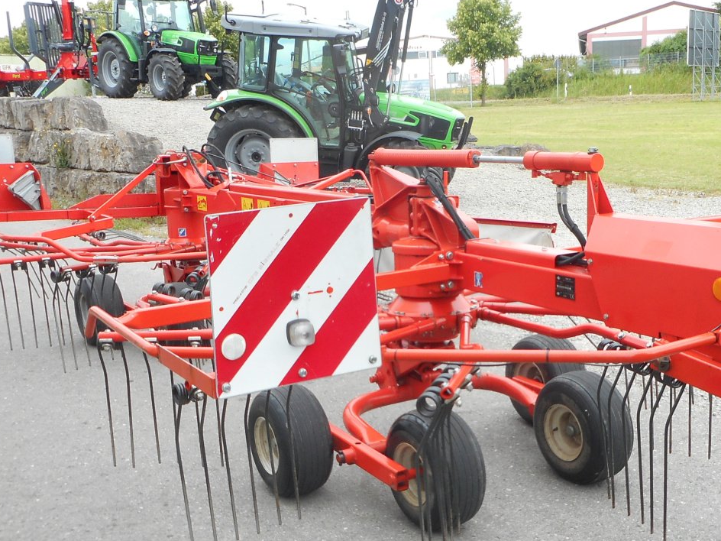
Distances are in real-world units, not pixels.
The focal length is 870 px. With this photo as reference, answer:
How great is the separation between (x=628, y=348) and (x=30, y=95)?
20377 mm

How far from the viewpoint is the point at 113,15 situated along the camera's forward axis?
18.1 m

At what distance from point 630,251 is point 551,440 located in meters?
1.29

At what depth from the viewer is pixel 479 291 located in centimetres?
385

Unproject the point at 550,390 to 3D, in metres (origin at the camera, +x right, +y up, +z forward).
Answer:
(0.86, -0.55, 3.86)

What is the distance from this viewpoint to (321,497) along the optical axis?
12.5ft

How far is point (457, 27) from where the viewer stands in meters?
44.5

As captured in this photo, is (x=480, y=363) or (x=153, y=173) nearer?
(x=480, y=363)

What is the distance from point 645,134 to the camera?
21493 mm

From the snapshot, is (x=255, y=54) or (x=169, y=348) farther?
(x=255, y=54)

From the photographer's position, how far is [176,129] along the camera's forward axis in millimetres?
15865

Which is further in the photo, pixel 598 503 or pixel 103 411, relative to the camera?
pixel 103 411

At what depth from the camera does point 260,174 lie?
6.96 meters

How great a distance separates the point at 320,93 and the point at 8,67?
13125 mm

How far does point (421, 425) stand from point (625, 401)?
0.81 m

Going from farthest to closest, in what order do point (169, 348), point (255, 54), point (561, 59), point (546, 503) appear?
point (561, 59) → point (255, 54) → point (546, 503) → point (169, 348)

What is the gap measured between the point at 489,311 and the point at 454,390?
118cm

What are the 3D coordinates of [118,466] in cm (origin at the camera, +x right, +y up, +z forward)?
(-116, -95, 426)

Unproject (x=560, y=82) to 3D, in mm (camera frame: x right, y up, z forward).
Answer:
(10375, 9696, 44995)

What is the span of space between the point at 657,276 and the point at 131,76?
1709 centimetres

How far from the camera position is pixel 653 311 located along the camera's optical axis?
288cm

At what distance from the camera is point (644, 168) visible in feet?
49.4

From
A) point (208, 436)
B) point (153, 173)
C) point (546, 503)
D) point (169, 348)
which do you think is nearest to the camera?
point (169, 348)
